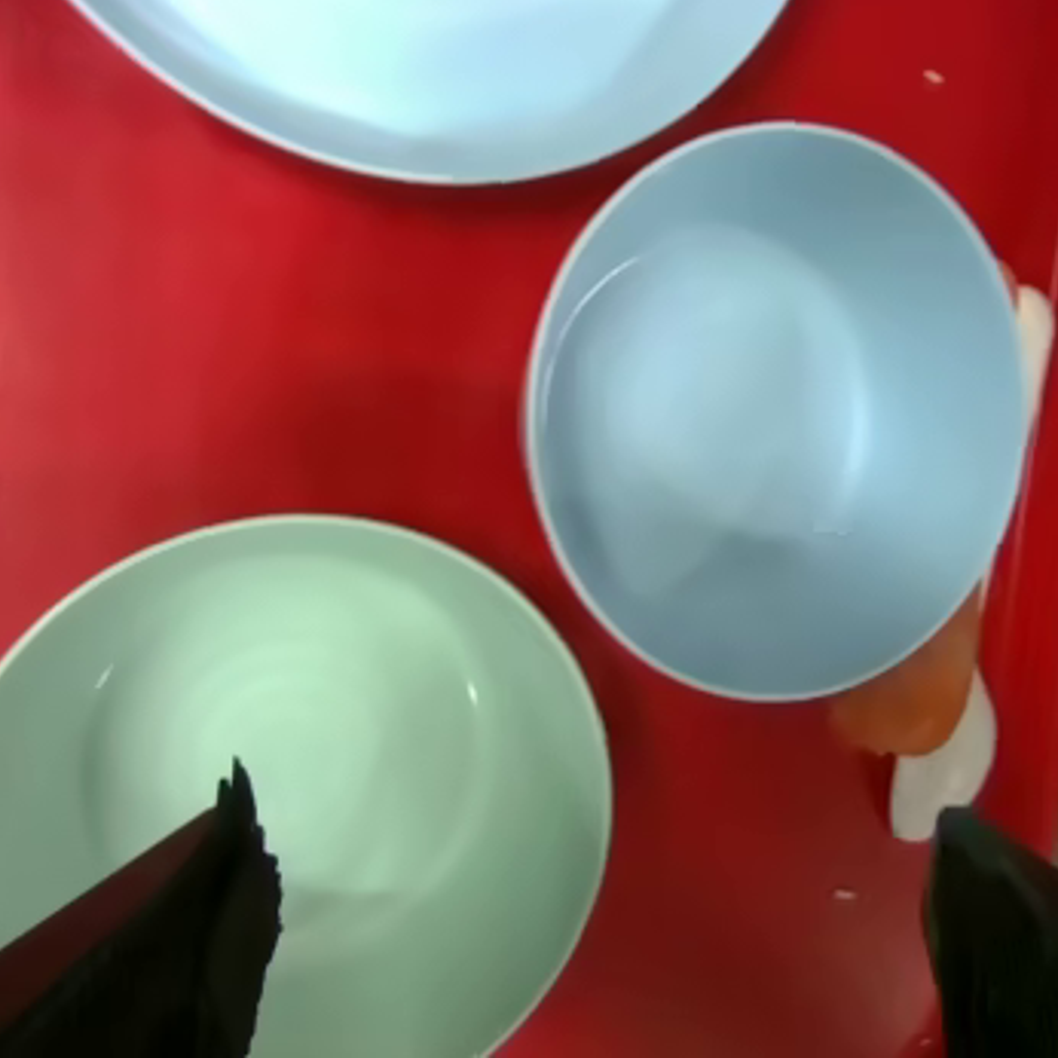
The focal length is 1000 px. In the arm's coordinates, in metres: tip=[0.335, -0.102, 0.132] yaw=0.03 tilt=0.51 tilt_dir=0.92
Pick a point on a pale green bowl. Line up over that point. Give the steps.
Pale green bowl: pixel (304, 643)
Where the gripper would land: (391, 621)
Offset right in the image ~ -0.019 m
Offset up in the image ~ -0.004 m
Image right, in the arm's axes = (cos(yaw), sin(yaw)) = (cos(0.03), sin(0.03)) = (1.000, 0.030)
Image up, in the arm's axes = (-sin(yaw), cos(yaw)) = (-0.030, 1.000)
Move = offset right * image right + offset up * image up = -0.019 * (1.000, 0.030) + (-0.004) * (-0.030, 1.000) = (-0.019, -0.005) m
New position = tip + move = (0.335, -0.102) + (-0.019, -0.005) = (0.316, -0.107) m
Length of the move = sqrt((-0.019)**2 + (-0.005)**2) = 0.01965 m
Lined up before moving (within 0.02 m)? 0.01965 < 0.02, so yes
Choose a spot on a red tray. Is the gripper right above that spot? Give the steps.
Red tray: pixel (175, 322)
Where the gripper would land: (391, 621)
Offset right in the image ~ -0.045 m
Offset up in the image ~ 0.065 m
Image right, in the arm's axes = (cos(yaw), sin(yaw)) = (cos(0.03), sin(0.03)) = (1.000, 0.030)
Image up, in the arm's axes = (-sin(yaw), cos(yaw)) = (-0.030, 1.000)
Move = offset right * image right + offset up * image up = -0.045 * (1.000, 0.030) + 0.065 * (-0.030, 1.000) = (-0.047, 0.064) m
New position = tip + move = (0.335, -0.102) + (-0.047, 0.064) = (0.288, -0.038) m
Length of the move = sqrt((-0.047)**2 + 0.064**2) = 0.079 m
Lined up (within 0.02 m)? 0.079 >= 0.02, so no
